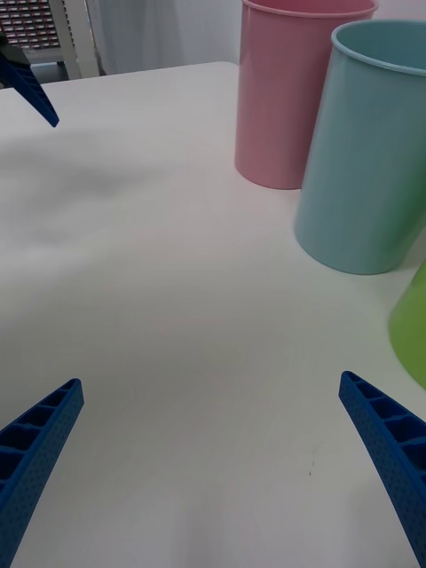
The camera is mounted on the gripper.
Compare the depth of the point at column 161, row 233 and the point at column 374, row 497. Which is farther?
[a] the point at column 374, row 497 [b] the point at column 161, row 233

b

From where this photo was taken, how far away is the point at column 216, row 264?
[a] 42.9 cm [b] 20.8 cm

a

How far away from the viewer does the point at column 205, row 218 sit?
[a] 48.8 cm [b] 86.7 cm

a

